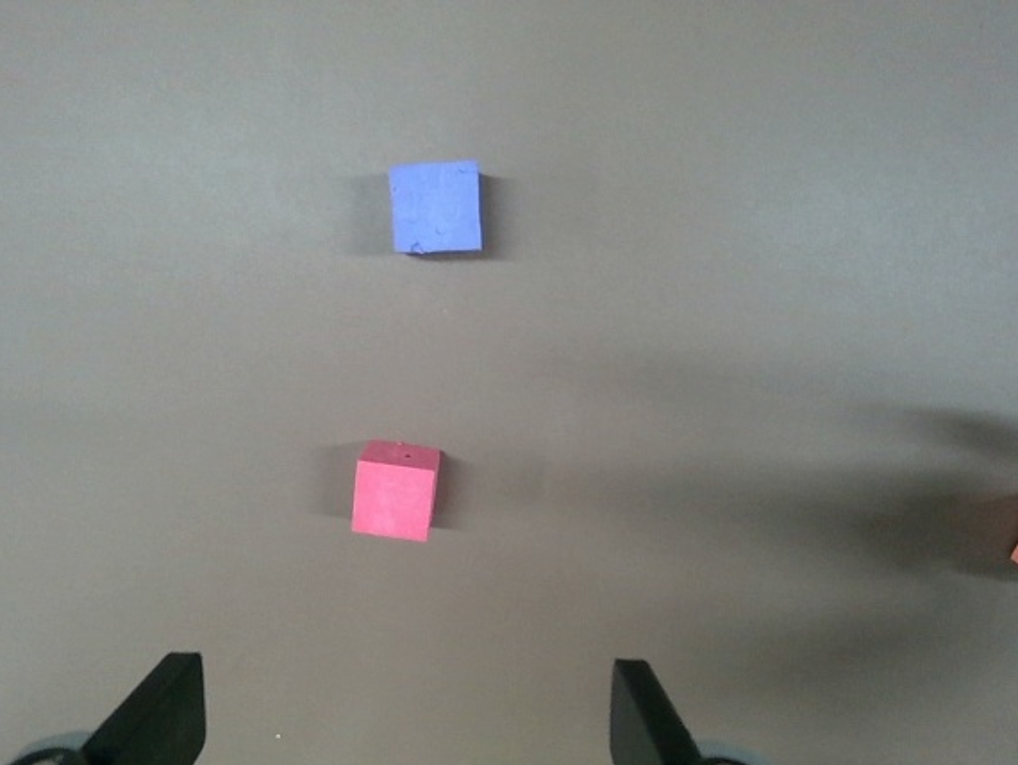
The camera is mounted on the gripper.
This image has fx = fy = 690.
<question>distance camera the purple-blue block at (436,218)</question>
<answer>18.9 in</answer>
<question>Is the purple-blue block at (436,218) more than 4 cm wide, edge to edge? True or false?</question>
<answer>True</answer>
